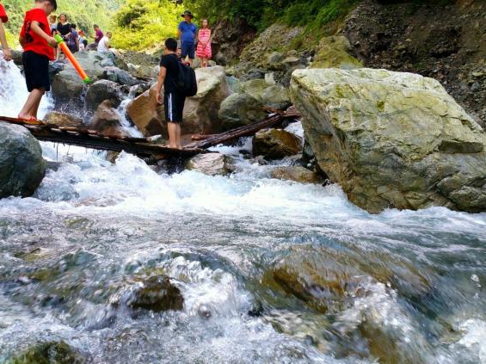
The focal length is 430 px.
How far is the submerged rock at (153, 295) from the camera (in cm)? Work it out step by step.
Edges: (129, 302), (183, 302)
Real size ≈ 30.5 cm
Size in the image = 183 - 129 = 54 px
Depth = focal length × real size / size in the image = 430 × 30.5 / 54 = 242.9 cm
